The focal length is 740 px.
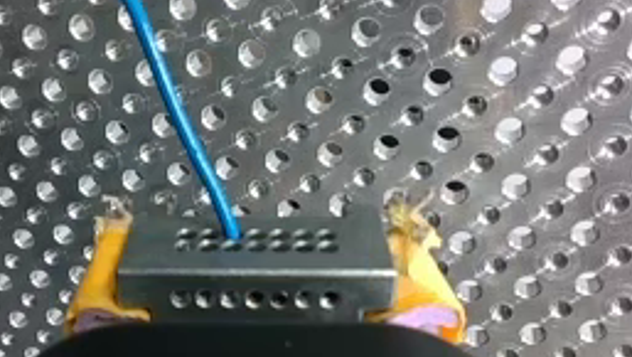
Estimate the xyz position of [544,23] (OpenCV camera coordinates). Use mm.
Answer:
(77, -52, 260)

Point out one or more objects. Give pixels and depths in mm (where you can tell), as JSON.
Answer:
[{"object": "thin blue cable", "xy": [161, 84]}, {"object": "grey rectangular connector", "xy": [252, 279], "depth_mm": 110}]

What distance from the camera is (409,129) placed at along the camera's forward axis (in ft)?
0.93

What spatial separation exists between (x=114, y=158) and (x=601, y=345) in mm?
215

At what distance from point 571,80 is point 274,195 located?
0.12 m

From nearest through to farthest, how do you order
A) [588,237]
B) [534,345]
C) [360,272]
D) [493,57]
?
1. [360,272]
2. [493,57]
3. [588,237]
4. [534,345]

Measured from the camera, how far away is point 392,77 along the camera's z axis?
0.908ft

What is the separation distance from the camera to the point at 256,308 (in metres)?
0.11

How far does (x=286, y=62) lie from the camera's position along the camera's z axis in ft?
0.92

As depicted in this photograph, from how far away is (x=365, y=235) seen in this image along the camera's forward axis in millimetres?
119

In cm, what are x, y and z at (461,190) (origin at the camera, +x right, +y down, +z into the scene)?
(5.6, 0.5, 29.3)

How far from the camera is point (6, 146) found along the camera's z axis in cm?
31.8

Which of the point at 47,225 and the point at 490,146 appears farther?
the point at 47,225

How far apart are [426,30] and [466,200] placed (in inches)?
2.65

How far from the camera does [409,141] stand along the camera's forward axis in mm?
285

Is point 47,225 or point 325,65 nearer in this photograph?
point 325,65

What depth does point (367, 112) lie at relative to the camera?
0.28 m

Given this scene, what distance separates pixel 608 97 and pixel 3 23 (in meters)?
0.23
